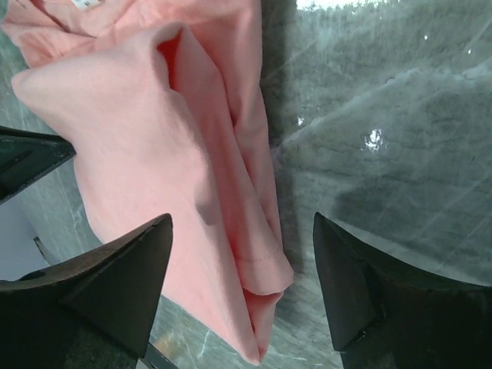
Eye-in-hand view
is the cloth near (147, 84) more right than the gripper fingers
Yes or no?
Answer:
no
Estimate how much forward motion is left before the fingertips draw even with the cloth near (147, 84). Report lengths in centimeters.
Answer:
about 2.5 centimeters
